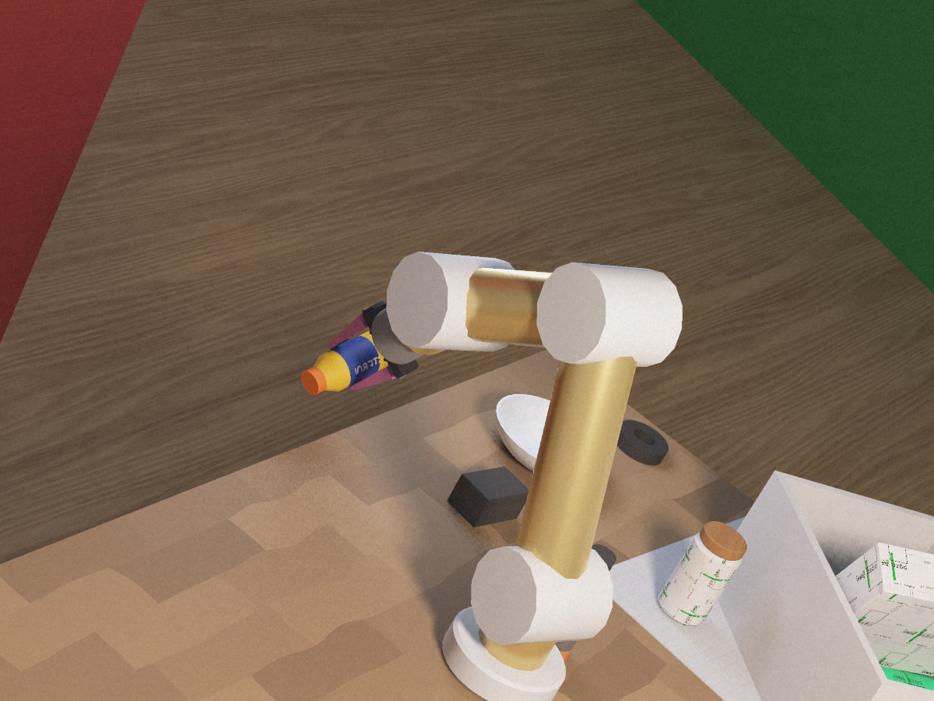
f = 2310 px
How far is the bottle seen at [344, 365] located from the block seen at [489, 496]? 0.23 metres
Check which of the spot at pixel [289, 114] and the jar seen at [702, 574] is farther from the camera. The spot at pixel [289, 114]
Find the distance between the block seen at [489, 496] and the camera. 2.68 metres
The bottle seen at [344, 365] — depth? 2.66 metres
